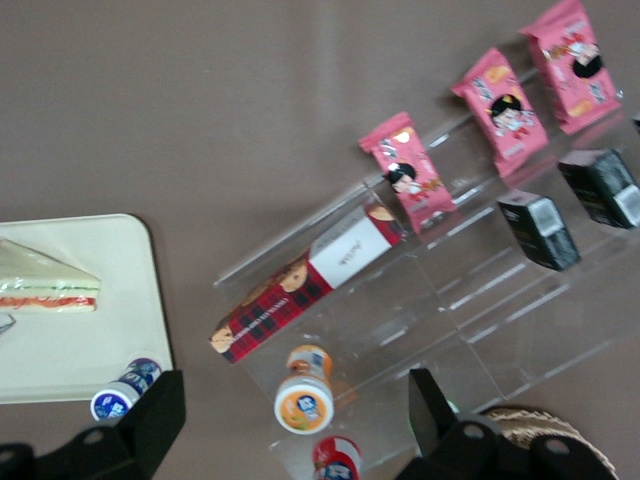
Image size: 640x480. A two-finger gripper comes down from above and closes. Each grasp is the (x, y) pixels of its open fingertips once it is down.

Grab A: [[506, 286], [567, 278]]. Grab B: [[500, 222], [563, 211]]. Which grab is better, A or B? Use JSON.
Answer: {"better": "B", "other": "misses"}

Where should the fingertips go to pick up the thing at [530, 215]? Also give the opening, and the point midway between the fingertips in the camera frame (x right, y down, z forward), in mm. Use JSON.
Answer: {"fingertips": [[503, 252], [570, 202]], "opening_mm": 75, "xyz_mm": [203, -12, 367]}

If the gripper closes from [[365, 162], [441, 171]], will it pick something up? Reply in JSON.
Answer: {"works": true}

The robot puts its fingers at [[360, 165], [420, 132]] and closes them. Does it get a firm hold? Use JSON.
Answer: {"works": true}

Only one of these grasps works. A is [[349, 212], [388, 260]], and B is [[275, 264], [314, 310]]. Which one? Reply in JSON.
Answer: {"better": "B", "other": "off_balance"}

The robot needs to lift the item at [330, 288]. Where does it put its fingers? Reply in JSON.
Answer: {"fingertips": [[285, 258], [323, 301]]}

